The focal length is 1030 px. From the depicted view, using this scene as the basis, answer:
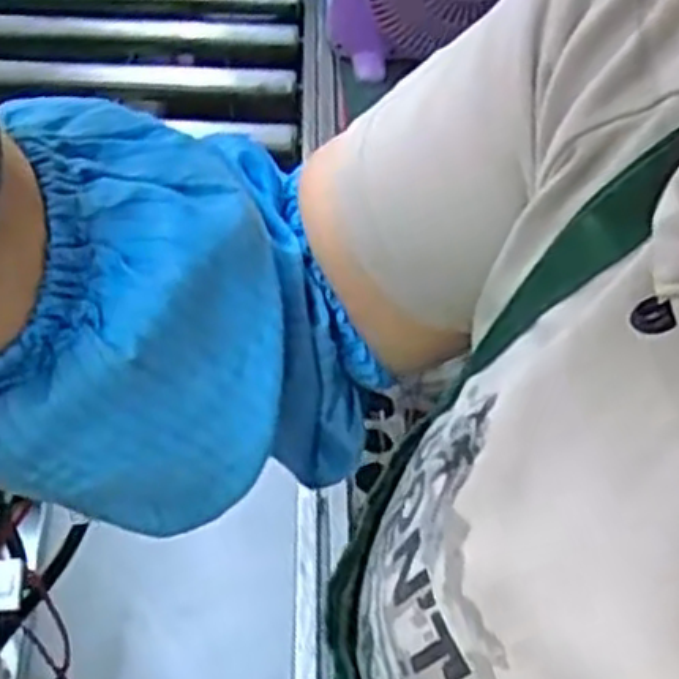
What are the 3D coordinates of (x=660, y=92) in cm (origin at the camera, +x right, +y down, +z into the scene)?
(7.3, -5.7, 23.9)

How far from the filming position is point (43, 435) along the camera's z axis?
0.802 feet

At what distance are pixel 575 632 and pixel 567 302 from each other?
0.246ft

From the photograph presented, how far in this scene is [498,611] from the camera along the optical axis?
0.24 meters

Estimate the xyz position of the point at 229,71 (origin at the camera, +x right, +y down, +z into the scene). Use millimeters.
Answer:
(-154, -378, 1416)

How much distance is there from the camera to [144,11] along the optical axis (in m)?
1.50

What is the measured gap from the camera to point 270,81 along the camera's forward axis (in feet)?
4.63

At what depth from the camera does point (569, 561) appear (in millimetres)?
231

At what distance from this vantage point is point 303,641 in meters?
0.73

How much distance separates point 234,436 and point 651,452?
0.356 ft

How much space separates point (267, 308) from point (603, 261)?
0.287ft

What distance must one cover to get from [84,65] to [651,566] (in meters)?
1.28

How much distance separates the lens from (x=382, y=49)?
129.6 centimetres

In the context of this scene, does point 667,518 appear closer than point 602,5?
Yes

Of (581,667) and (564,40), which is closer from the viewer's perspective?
(581,667)

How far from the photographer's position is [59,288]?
24.4 cm

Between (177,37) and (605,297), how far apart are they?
1.33 m

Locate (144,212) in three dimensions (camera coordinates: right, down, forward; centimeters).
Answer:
(-4.9, -3.2, 25.3)

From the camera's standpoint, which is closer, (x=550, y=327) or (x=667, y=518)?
(x=667, y=518)

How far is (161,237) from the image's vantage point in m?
0.25

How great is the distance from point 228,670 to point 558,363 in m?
0.53
